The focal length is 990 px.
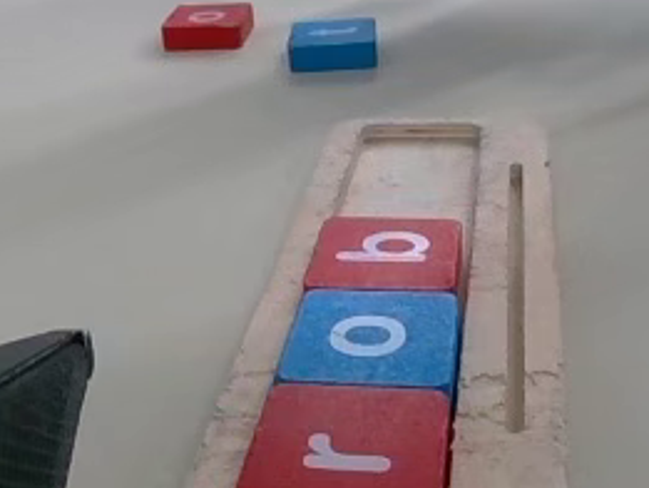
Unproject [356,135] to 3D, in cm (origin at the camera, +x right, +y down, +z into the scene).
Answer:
(0.9, -2.9, 26.8)

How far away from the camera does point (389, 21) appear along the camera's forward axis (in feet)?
1.24

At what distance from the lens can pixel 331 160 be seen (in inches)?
10.05

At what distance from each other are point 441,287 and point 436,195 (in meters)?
0.06

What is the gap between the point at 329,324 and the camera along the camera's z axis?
17.5cm

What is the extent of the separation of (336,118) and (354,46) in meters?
0.04

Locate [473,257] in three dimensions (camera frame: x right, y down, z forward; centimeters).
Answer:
(3.0, 0.3, 20.1)

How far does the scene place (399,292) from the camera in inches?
7.21

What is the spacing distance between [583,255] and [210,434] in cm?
9.9

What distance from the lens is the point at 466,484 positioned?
14.4cm

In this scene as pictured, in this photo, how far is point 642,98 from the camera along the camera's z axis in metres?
0.29

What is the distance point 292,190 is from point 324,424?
113 mm

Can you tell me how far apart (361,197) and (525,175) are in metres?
0.04

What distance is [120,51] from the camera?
1.215 ft

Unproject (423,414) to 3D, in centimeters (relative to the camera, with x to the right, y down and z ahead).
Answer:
(1.5, 2.7, 15.2)

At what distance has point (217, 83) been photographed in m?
0.33

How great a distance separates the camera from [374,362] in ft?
0.54

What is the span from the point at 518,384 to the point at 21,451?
0.10 metres
